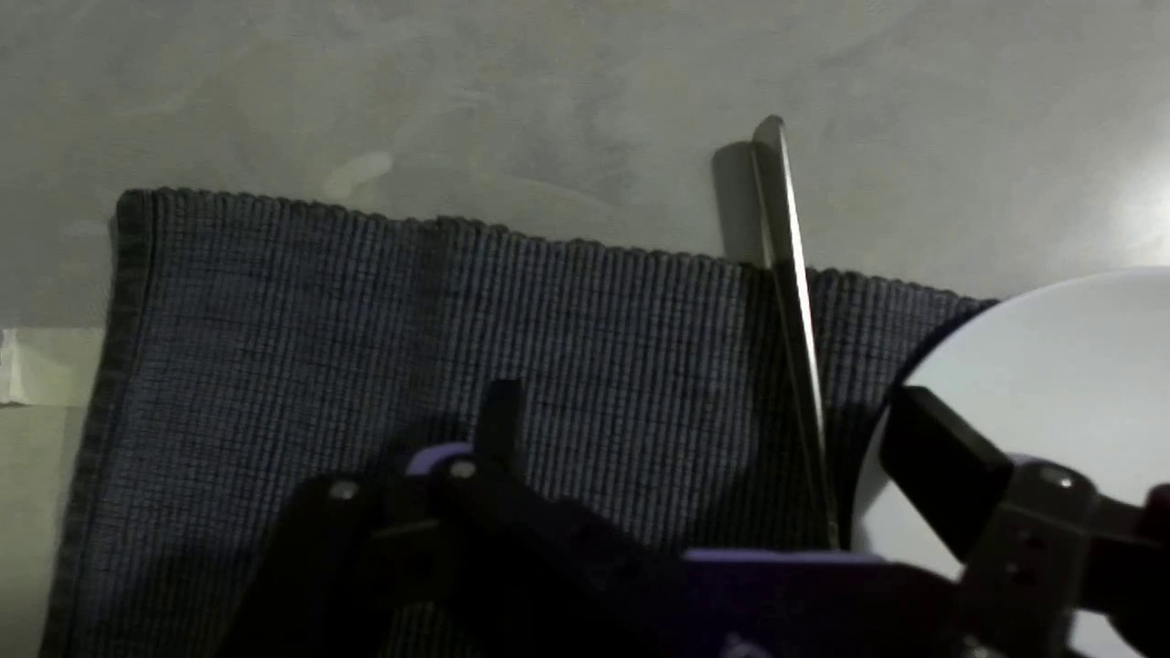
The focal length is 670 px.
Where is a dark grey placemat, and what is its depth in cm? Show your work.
Pixel: (318, 323)
Edges: (87, 423), (790, 423)
Size in pixels = 790 − 87 = 703 px
True size ≈ 19.8 cm
Distance = focal length × true size ÷ size in pixels = 670 × 19.8 ÷ 703 = 18.9 cm
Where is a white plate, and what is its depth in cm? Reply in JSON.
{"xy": [1049, 371], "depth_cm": 16.3}
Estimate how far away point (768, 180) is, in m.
0.186
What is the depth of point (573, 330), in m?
0.184
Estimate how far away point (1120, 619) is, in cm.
11.5
